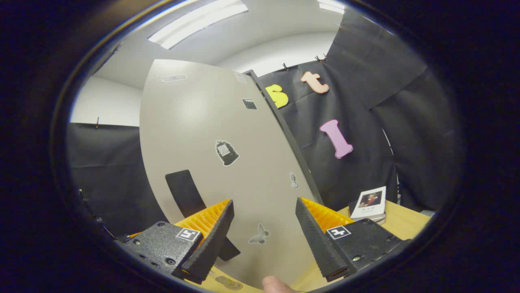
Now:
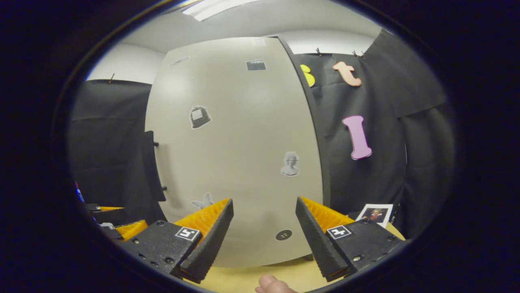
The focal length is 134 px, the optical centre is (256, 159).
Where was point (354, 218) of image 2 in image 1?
[352, 209]
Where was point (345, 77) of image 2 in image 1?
[313, 87]
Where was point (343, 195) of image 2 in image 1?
[337, 193]
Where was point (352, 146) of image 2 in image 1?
[334, 147]
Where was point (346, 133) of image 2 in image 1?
[326, 138]
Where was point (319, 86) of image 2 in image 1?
[292, 101]
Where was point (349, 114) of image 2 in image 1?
[324, 120]
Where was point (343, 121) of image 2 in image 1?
[321, 128]
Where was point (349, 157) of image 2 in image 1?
[333, 158]
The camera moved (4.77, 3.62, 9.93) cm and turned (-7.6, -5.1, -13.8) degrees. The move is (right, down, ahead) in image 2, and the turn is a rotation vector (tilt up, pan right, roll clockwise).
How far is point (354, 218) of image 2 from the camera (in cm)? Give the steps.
Match in image 1: (352, 209)
Lens distortion: too large to triangulate
Depth by eye ≈ 46.8 cm
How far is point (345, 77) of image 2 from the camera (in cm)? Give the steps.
Match in image 1: (313, 87)
Lens distortion: too large to triangulate
Depth by eye ≈ 59.9 cm
